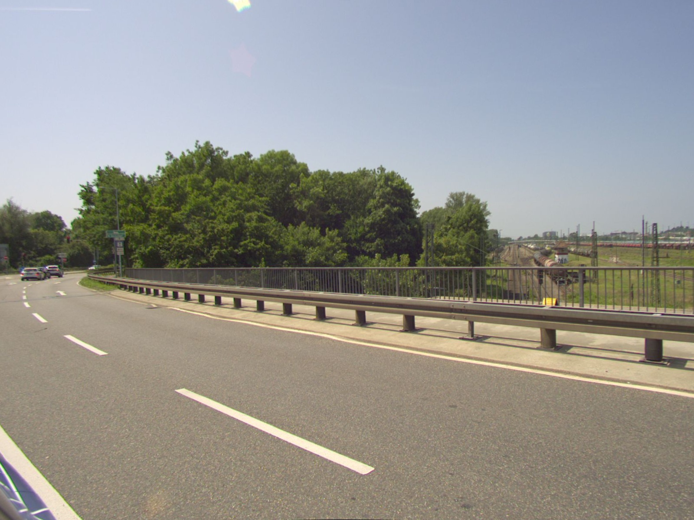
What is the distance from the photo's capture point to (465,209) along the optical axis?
7686cm

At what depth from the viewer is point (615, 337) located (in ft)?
21.5

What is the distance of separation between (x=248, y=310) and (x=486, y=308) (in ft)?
22.8

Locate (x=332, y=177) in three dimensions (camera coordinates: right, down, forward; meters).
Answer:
(-2.38, -12.94, 69.69)

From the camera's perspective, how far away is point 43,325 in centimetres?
1003

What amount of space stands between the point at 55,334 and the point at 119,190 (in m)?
39.7

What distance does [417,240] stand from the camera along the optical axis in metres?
71.2

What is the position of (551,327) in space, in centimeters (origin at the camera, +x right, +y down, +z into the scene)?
(354, 115, 752)

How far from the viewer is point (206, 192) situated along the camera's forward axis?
42.6 m

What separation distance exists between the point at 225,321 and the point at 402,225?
54.0m

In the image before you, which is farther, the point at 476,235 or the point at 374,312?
the point at 476,235

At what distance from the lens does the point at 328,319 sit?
965cm

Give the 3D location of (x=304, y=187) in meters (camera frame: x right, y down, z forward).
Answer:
(-5.74, -9.52, 58.48)

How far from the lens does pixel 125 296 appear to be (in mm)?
19982

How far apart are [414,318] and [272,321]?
357cm

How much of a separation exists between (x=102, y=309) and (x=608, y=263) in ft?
45.8

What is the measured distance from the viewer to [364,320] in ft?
29.8

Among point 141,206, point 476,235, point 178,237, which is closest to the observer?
point 178,237

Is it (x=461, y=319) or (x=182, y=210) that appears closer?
(x=461, y=319)

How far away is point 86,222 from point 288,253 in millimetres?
21582

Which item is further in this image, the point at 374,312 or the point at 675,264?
the point at 374,312

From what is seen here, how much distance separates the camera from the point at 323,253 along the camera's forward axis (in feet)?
153

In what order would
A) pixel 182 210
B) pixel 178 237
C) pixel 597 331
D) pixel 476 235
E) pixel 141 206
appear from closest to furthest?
1. pixel 597 331
2. pixel 178 237
3. pixel 182 210
4. pixel 141 206
5. pixel 476 235
